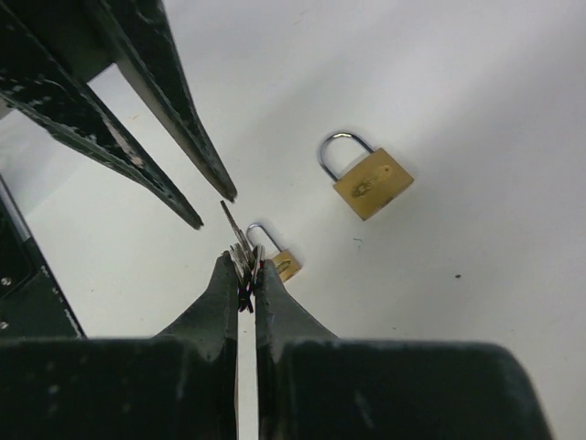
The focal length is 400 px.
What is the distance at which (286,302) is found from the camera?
0.100m

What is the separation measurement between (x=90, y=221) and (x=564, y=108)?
21.56 inches

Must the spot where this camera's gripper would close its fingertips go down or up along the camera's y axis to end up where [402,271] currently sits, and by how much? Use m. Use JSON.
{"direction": "down", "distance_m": 0.034}

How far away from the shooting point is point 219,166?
0.154 m

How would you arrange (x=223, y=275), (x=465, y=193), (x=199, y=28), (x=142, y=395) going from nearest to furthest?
(x=142, y=395) → (x=223, y=275) → (x=465, y=193) → (x=199, y=28)

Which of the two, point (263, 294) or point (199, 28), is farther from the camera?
point (199, 28)

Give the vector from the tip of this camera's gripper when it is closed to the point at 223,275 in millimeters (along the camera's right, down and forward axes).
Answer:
(-5, 0, -27)

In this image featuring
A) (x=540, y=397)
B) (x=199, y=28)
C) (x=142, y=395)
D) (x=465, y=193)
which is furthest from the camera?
(x=199, y=28)

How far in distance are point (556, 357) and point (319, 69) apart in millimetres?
383

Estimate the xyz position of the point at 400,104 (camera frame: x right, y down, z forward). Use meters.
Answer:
(0.120, -0.130, 0.460)

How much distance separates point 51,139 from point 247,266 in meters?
0.525

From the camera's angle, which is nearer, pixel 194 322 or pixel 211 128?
pixel 194 322

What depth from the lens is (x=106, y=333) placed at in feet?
1.424

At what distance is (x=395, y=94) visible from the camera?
0.464m

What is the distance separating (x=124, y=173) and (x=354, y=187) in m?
0.314

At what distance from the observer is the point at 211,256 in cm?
44.2

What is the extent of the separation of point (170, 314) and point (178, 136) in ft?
1.094

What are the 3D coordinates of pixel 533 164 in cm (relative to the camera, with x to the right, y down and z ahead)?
(23.9, -5.5, 42.0)

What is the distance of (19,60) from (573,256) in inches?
17.65

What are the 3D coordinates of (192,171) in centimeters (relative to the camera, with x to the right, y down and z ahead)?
(-12.3, -5.9, 47.6)

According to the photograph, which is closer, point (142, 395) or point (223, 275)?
point (142, 395)

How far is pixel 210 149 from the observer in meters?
0.149

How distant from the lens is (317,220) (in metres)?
0.435

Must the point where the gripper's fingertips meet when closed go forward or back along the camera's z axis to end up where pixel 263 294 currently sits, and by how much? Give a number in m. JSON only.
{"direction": "back", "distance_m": 0.044}

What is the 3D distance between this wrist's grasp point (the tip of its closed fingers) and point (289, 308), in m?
0.054

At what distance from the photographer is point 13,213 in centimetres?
49.9

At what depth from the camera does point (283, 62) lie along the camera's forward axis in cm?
50.0
